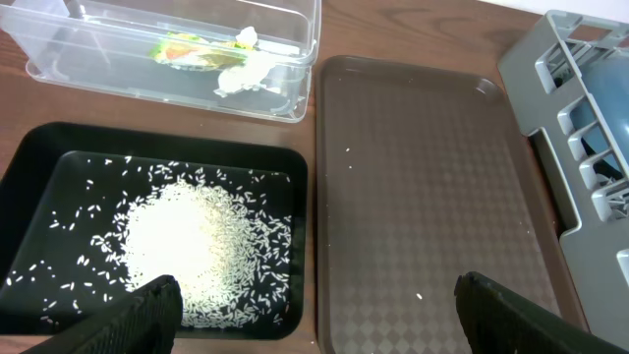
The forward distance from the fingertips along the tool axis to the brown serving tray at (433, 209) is 26.2 cm.
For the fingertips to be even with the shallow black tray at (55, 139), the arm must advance 22.9 cm.
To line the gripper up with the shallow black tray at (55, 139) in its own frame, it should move 26.2 cm left and 3.2 cm down.
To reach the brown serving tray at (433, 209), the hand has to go right.
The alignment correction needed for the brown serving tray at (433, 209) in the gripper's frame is 14.3 cm right and 13.4 cm down.
